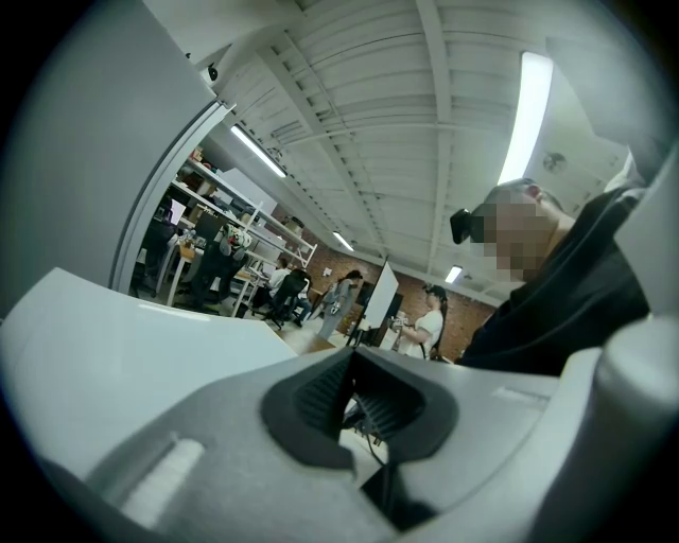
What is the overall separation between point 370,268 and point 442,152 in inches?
156.01

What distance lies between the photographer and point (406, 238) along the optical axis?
3.696m

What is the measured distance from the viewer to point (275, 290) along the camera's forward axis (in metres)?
2.625

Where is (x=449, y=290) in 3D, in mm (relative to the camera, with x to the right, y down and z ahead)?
(3186, 665, 4318)

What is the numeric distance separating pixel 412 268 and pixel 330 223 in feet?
9.565

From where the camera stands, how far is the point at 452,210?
6.897 feet

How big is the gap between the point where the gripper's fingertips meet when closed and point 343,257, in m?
5.269

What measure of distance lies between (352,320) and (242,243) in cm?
389.1

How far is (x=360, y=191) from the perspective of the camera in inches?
110.27

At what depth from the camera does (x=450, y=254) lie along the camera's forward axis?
3294 mm

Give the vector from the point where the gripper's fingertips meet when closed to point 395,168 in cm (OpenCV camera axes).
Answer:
(69.4, -142.4, 182.0)

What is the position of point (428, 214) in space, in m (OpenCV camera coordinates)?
(1.463, -0.929, 2.525)

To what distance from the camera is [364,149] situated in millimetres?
1820

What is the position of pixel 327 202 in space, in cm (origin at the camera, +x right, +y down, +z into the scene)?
(-39.7, -159.9, 369.2)

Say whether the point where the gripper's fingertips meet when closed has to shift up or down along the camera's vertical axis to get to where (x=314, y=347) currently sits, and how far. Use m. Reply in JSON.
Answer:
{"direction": "down", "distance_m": 0.561}

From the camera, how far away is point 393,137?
1.483 m

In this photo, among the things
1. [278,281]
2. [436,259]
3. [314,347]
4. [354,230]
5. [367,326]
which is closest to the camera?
[314,347]

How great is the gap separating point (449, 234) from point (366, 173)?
1.899 m

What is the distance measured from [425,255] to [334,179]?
9.591ft

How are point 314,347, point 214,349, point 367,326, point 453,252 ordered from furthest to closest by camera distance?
point 453,252 > point 367,326 > point 314,347 > point 214,349

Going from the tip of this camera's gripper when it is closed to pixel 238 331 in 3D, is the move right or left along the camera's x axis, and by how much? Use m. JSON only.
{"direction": "left", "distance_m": 0.244}

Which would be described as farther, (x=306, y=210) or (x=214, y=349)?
(x=306, y=210)

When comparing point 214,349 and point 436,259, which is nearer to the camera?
point 214,349

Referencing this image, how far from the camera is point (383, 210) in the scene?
306.5 centimetres

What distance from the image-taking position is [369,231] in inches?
149.53

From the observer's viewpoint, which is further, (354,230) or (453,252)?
(354,230)

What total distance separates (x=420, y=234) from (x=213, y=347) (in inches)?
144.84
